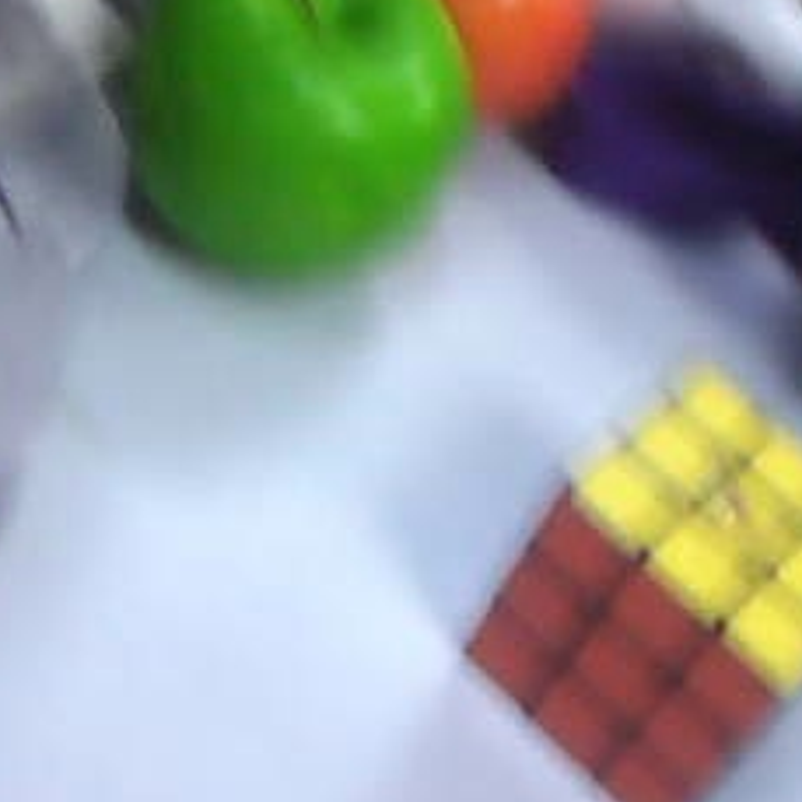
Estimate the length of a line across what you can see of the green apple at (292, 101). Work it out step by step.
Physical size ≈ 7.3 cm
Opposite edges: (142, 43), (449, 162)
Size in pixels = √((449 − 142)² + (162 − 43)²) = 329 px
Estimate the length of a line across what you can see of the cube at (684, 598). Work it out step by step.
Physical size ≈ 5.5 cm
Opposite edges: (564, 487), (790, 696)
Size in pixels = √((790 − 564)² + (696 − 487)²) = 308 px
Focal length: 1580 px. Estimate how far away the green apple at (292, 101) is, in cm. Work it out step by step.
Distance from the camera = focal length × physical size ÷ size in pixels = 1580 × 7.3 ÷ 329 = 35.1 cm
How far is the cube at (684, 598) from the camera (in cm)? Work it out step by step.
Distance from the camera = focal length × physical size ÷ size in pixels = 1580 × 5.5 ÷ 308 = 28.2 cm
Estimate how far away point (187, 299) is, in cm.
36.4
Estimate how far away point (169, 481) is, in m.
0.327
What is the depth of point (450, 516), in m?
0.351
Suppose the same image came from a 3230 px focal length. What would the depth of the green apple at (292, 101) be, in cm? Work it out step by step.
Distance from the camera = focal length × physical size ÷ size in pixels = 3230 × 7.3 ÷ 329 = 71.7 cm
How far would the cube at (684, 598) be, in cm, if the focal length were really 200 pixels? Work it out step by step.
Distance from the camera = focal length × physical size ÷ size in pixels = 200 × 5.5 ÷ 308 = 3.6 cm
